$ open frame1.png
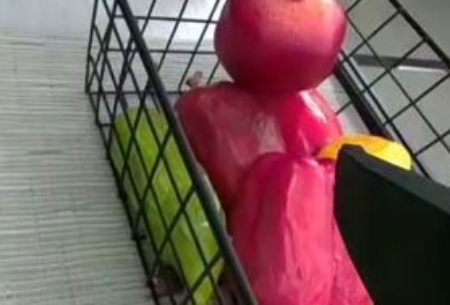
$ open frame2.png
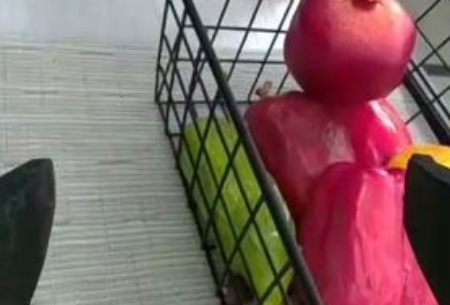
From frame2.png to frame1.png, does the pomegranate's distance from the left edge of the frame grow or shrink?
shrink

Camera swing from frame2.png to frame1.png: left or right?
right

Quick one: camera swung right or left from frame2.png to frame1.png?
right

